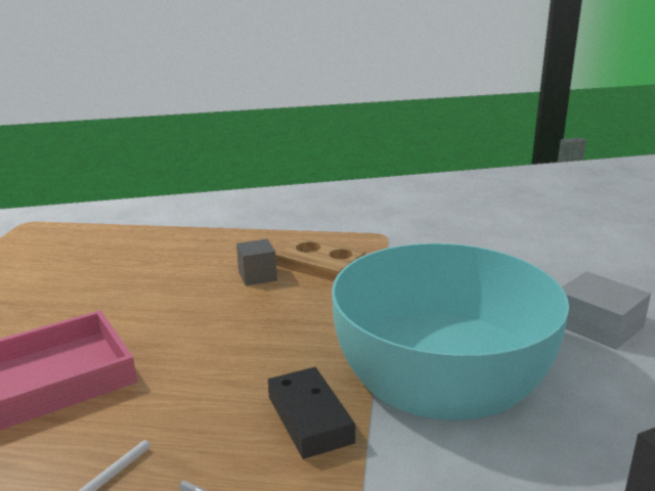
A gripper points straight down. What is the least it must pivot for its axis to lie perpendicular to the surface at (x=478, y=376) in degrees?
approx. 86°
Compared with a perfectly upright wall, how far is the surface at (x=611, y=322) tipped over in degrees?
approx. 0°
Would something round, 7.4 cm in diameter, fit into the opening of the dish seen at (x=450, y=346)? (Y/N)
Y
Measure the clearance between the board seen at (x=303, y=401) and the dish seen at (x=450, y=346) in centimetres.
approx. 1.9 cm
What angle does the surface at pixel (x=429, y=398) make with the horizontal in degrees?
approx. 73°
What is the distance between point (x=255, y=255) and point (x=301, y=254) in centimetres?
approx. 5.2 cm
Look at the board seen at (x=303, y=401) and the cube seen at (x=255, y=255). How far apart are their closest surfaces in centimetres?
approx. 15.2 cm
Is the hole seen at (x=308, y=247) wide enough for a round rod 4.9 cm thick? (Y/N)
N
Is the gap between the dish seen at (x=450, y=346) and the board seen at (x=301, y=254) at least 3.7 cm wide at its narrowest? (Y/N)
Y
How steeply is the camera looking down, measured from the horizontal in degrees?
approx. 24°
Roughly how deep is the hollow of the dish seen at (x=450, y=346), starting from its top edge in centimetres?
approx. 5.2 cm
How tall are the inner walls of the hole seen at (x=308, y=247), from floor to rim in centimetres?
approx. 0.9 cm
